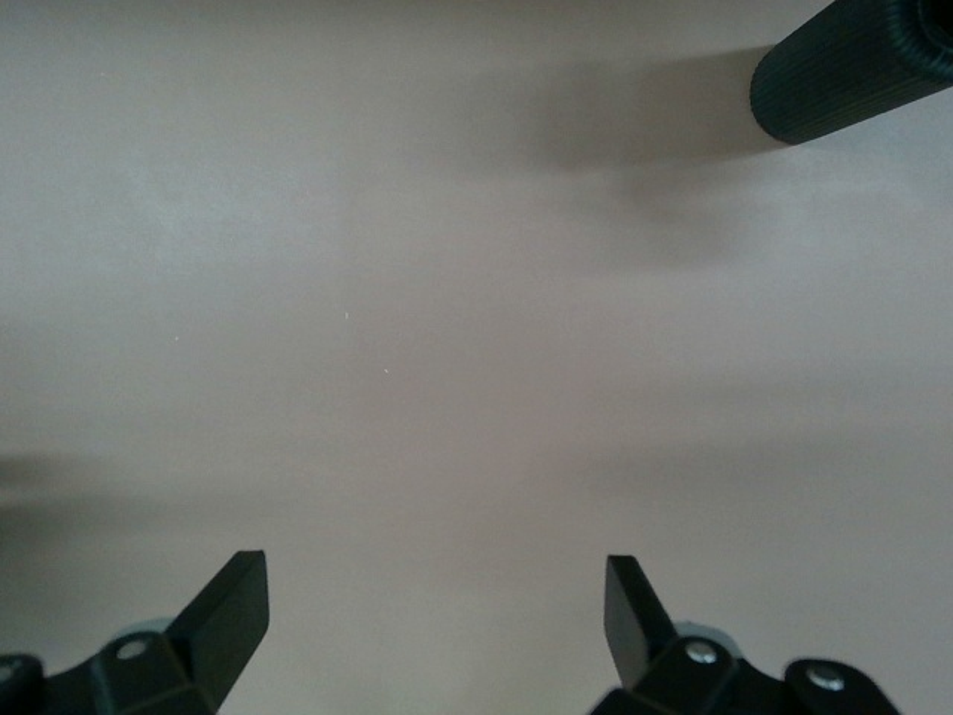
Input: Could you estimate how far the black ribbed cylinder is from the fingertips of the gripper? Tell me briefly.
Output: Close to 0.435 meters.
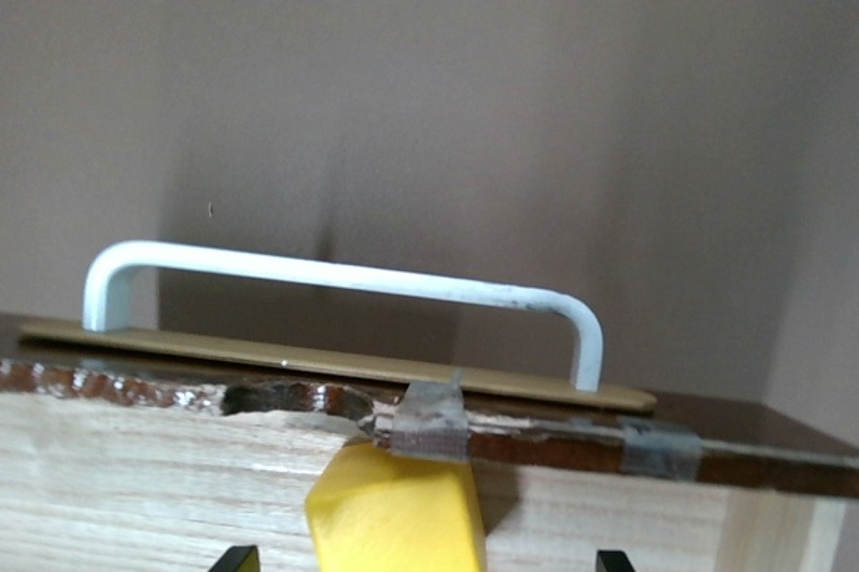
Input: Could you estimate how far the yellow block is from the fingertips of the gripper? Tell me briefly.
Output: Close to 0.018 meters.
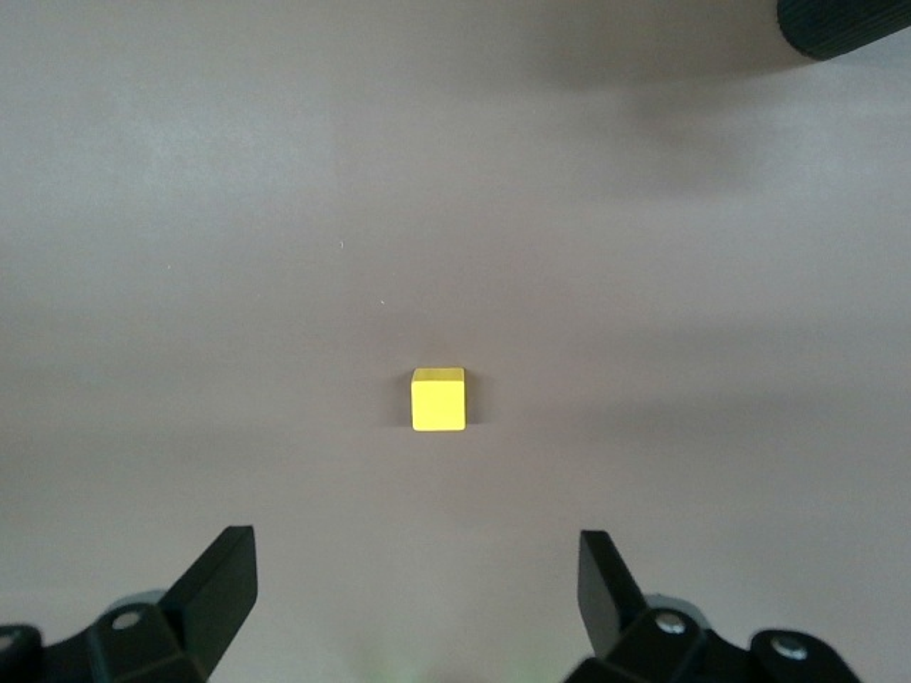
Input: Could you estimate how far the yellow block is from the fingertips of the gripper? Tell me briefly.
Output: Close to 0.352 meters.
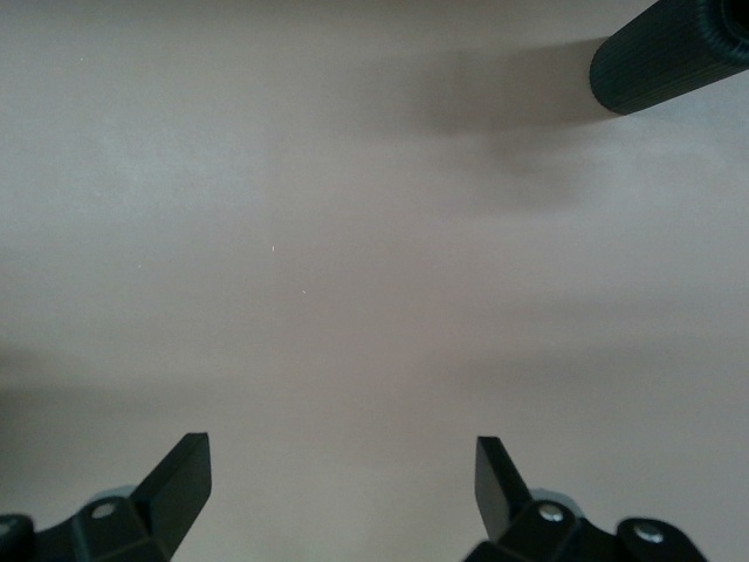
Input: Could you estimate how far the black ribbed cylinder is from the fingertips of the gripper? Tell me briefly.
Output: Close to 0.436 meters.
